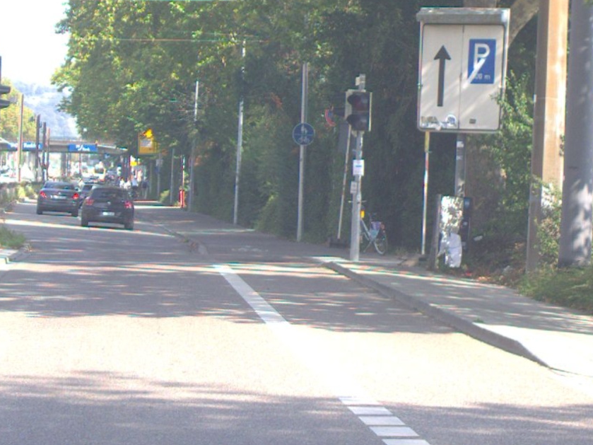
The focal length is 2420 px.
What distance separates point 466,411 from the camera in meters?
15.5

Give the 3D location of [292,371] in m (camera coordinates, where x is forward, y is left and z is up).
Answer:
(18.40, 0.03, -1.12)

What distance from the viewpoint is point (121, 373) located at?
17845 millimetres

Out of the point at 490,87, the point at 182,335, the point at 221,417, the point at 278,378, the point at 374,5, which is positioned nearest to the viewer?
the point at 221,417

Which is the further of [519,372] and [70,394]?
[519,372]

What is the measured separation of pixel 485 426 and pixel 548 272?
20.1 metres

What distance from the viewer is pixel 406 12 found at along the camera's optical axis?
156 feet

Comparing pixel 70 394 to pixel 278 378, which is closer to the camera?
pixel 70 394

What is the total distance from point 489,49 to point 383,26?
9.58 metres

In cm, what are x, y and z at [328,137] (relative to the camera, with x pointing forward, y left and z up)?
(6524, -85, 226)

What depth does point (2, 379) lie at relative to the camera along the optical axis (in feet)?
55.9

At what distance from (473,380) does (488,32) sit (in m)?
22.2

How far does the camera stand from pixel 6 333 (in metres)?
21.7

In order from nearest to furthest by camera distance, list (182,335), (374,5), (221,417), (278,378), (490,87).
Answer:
(221,417)
(278,378)
(182,335)
(490,87)
(374,5)

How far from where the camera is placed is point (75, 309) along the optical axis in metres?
25.7

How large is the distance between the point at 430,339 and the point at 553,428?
7.50m

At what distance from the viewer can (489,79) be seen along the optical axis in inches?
1561

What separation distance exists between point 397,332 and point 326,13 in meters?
34.4

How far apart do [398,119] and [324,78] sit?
16.7 meters

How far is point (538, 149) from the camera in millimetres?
38149

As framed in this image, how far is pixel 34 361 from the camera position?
61.1 feet

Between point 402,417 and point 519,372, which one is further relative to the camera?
point 519,372

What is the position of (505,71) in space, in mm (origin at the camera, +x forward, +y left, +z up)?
(39549, -3377, 2431)
